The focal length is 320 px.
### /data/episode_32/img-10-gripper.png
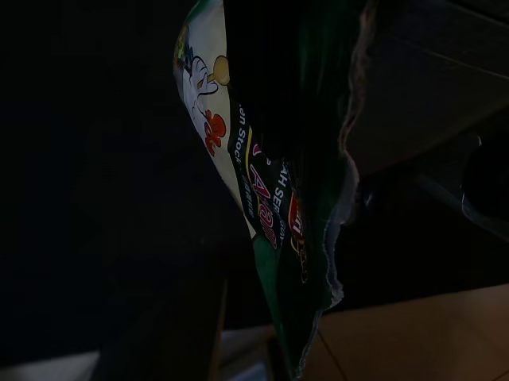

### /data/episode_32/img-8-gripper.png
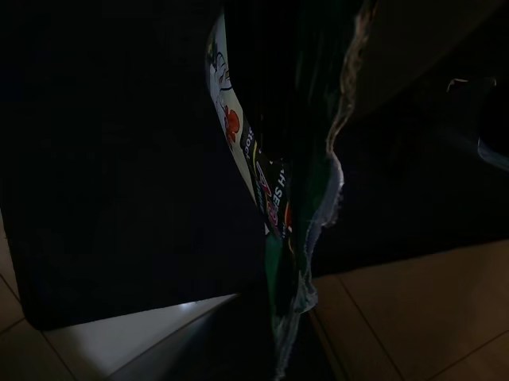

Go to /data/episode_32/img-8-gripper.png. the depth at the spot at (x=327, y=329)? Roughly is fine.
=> Maybe 67cm.
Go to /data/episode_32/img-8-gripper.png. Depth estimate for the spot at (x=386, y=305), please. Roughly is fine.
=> Approximately 67cm.
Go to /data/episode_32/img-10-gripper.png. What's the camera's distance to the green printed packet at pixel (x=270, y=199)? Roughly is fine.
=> Its depth is about 12cm.
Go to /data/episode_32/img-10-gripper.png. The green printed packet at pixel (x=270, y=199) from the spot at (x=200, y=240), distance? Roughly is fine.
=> I'd say 51cm.
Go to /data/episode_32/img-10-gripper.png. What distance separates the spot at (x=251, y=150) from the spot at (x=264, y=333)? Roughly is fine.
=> About 57cm, straight-line.
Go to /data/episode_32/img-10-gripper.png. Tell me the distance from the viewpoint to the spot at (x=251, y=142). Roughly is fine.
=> The depth is 11cm.
